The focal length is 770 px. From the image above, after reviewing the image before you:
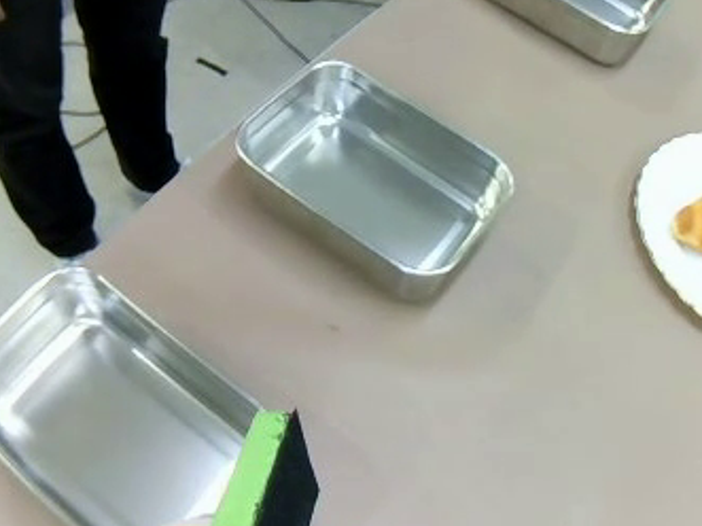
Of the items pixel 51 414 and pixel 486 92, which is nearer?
pixel 51 414

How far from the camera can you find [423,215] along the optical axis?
0.578 meters

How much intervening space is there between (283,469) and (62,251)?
1455 millimetres

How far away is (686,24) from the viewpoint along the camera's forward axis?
2.511 feet

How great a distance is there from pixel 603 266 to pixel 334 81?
0.842 feet

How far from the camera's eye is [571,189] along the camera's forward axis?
623mm

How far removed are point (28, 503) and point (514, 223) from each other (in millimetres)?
410

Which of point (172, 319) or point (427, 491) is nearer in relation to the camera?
point (427, 491)

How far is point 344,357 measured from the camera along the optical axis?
1.715 ft

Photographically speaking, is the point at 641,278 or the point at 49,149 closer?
the point at 641,278

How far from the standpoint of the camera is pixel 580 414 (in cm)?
51.6

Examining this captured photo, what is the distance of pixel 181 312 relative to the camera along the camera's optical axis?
1.720 feet

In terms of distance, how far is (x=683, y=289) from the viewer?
0.565m

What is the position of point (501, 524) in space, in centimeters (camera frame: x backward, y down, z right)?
(-47.1, 17.0, 9.3)

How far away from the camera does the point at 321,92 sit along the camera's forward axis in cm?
58.7

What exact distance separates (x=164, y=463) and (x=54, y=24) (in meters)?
0.747

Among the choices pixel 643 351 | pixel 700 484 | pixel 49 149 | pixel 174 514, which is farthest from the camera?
pixel 49 149

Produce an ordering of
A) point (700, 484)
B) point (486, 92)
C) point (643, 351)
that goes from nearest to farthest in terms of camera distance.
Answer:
1. point (700, 484)
2. point (643, 351)
3. point (486, 92)

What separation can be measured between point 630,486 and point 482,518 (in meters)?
0.109

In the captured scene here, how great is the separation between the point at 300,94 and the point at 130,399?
0.839ft

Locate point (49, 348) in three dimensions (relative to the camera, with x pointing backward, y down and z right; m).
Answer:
(-0.490, 0.059, -0.203)

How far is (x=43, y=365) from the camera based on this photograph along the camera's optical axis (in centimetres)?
48.8

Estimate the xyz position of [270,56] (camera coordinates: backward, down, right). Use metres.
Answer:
(-1.887, -0.515, -0.211)
